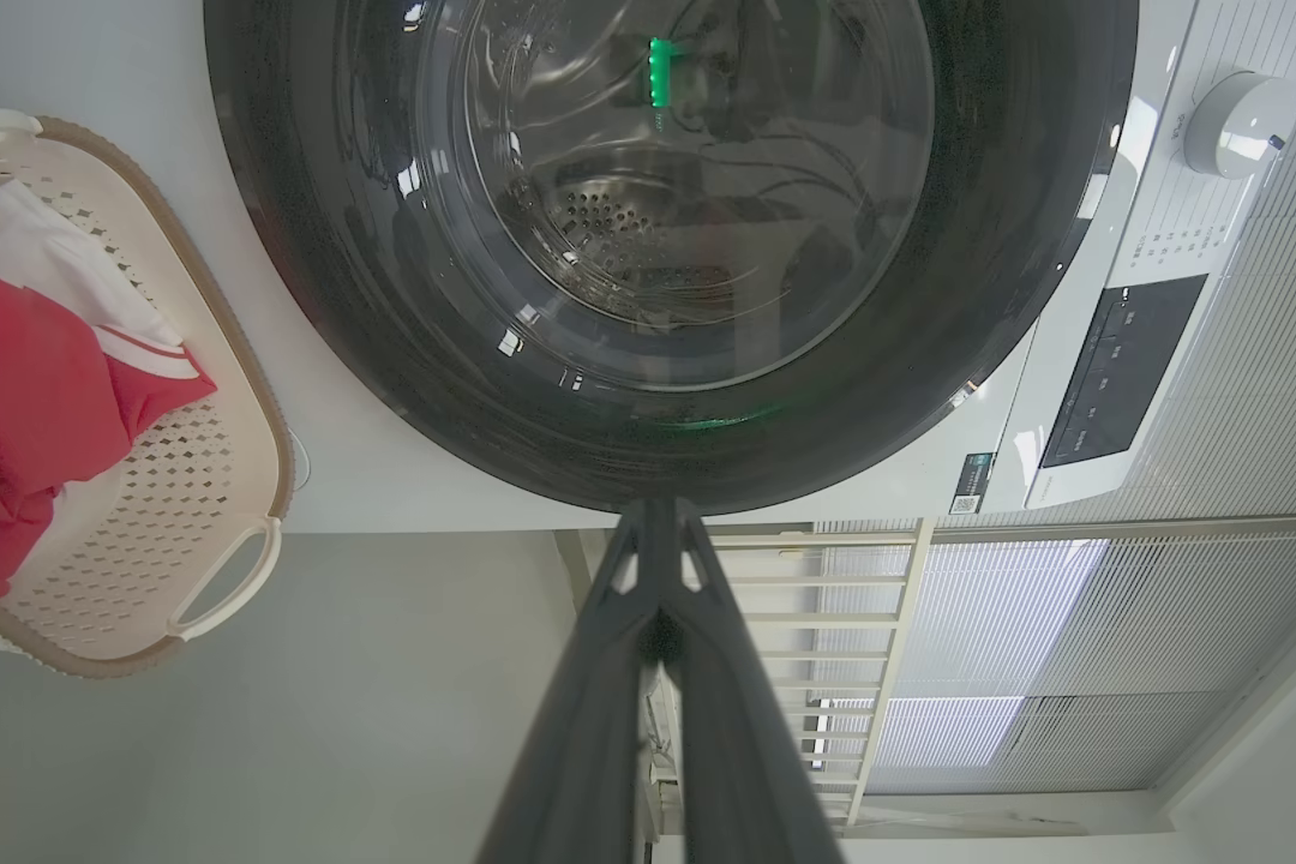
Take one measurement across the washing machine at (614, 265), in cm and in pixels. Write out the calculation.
Physical size: about 60.1 cm
Edges: (275, 265), (1225, 265)
Size in the image = 1225 - 275 = 950 px
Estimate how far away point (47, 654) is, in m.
0.286
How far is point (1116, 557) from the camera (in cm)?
151.8
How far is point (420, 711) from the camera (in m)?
0.920
